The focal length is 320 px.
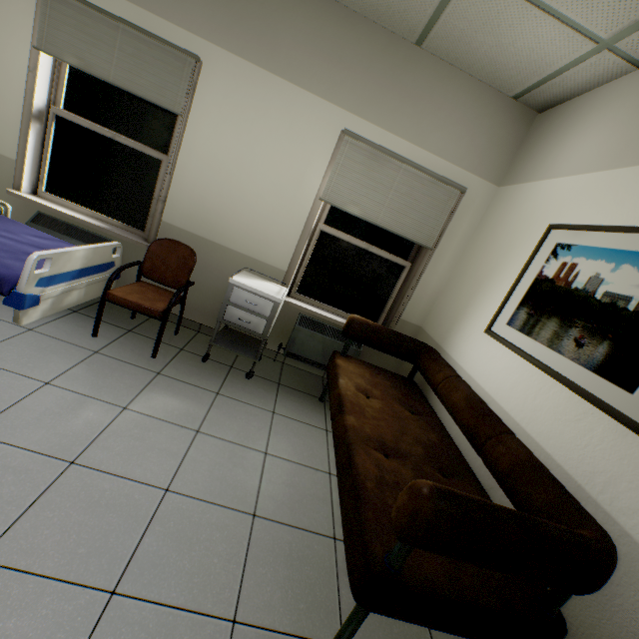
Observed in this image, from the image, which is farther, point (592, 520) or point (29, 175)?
point (29, 175)

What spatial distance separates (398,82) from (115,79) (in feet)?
8.24

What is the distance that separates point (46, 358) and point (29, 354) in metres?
0.10

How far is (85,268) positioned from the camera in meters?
2.38

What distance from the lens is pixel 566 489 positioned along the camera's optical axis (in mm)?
1495

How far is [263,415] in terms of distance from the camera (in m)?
2.67

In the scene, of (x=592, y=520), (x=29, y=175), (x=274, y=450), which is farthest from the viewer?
(x=29, y=175)

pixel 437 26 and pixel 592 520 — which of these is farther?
pixel 437 26

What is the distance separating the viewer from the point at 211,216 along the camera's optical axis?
3.21 metres

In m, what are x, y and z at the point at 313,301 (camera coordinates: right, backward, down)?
(-0.07, -3.61, -0.21)

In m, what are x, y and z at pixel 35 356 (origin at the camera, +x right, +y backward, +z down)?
(-2.00, -2.24, 0.26)

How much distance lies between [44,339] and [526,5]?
4.01 meters

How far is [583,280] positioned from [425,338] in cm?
168

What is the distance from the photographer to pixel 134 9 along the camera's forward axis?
2.69m

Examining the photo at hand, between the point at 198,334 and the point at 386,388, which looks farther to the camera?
the point at 198,334

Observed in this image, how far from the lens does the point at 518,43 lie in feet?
7.52

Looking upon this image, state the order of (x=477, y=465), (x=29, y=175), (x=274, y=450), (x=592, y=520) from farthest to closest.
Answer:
(x=29, y=175), (x=274, y=450), (x=477, y=465), (x=592, y=520)

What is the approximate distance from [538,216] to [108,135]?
12.7 ft

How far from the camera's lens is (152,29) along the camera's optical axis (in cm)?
273

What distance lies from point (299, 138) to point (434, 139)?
1293 mm

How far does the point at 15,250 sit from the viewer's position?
7.23 ft

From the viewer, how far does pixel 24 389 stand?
1962 mm

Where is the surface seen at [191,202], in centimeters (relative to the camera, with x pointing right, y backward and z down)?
(-127, -316, -116)
